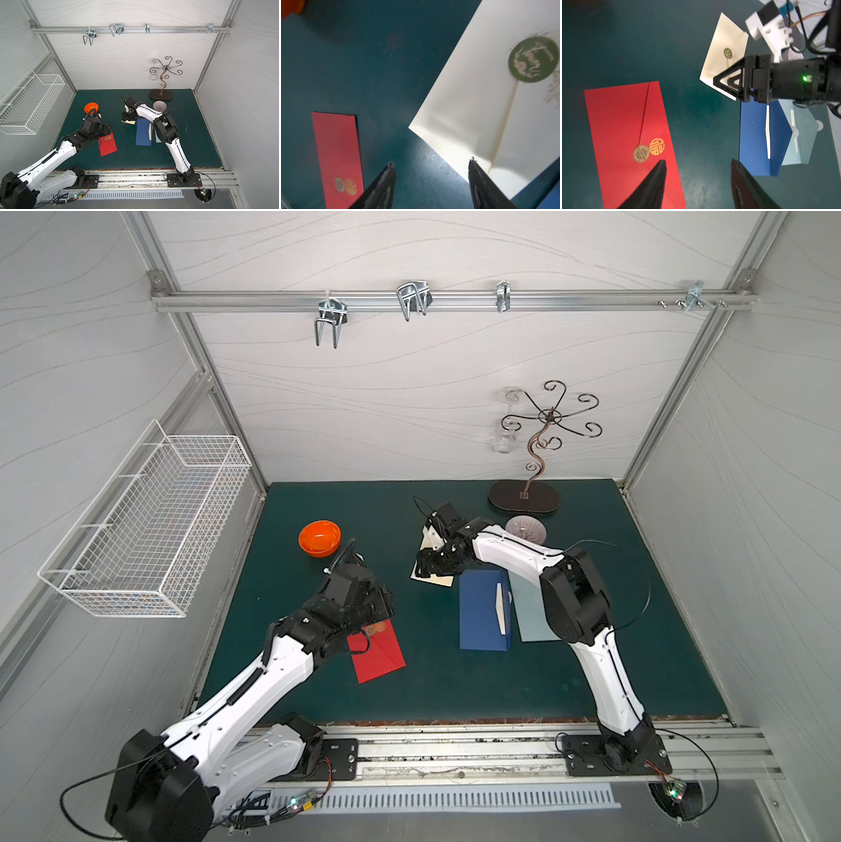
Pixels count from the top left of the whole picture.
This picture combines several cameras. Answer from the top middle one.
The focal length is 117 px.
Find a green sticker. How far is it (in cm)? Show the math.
Position in the image: (533, 59)
Opposite edges: (524, 39), (543, 79)
Span in pixels = sqrt((543 - 524)**2 + (79 - 39)**2) = 44 px
True span ~ 3.0 cm
Distance = focal length * true span / span in pixels = 117 * 3.0 / 44 = 8.0 cm
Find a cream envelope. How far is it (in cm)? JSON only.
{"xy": [485, 109], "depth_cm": 9.9}
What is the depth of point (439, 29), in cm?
10.6
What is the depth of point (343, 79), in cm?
16.5
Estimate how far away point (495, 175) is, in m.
0.103
